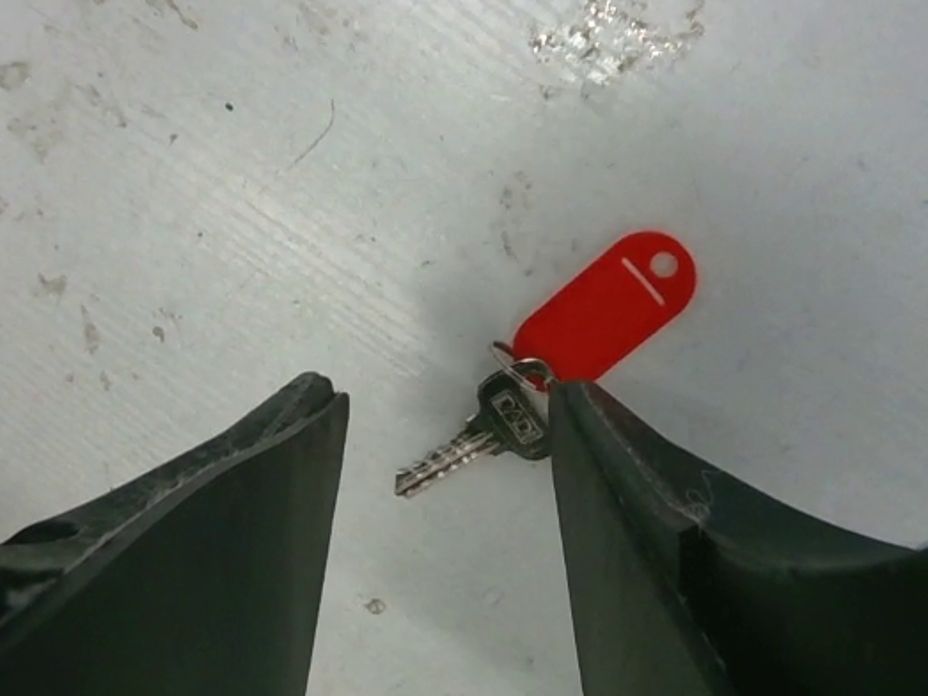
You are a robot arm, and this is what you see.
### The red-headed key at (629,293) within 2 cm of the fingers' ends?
No

